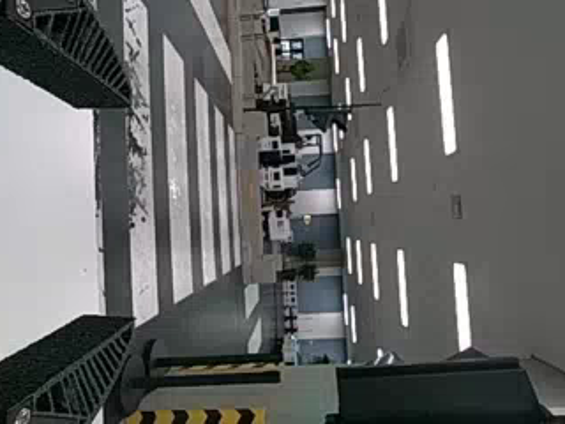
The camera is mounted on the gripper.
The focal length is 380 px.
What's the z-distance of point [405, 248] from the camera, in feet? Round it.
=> It's roughly 20 ft from the lens.
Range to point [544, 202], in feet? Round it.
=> Estimated at 8 ft.
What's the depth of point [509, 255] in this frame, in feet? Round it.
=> 10 ft or so.
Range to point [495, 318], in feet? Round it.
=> 11 ft, roughly.
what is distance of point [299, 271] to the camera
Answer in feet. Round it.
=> Around 45 ft.
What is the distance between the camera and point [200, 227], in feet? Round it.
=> About 13 ft.
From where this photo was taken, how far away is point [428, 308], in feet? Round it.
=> About 17 ft from the camera.
